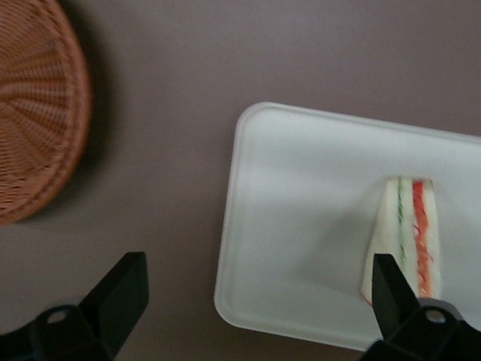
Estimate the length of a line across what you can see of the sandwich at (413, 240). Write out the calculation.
Physical size ≈ 7.2 cm
Opposite edges: (370, 240), (439, 240)
Apparent size = 439 − 370 = 69 px
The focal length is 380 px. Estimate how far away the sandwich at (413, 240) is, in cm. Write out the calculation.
Depth = focal length × physical size / apparent size = 380 × 7.2 / 69 = 39.7 cm
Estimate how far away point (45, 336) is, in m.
0.096
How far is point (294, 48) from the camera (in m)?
0.401
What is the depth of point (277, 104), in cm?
40.7
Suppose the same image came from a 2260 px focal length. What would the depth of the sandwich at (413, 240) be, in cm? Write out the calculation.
Depth = focal length × physical size / apparent size = 2260 × 7.2 / 69 = 235.8 cm
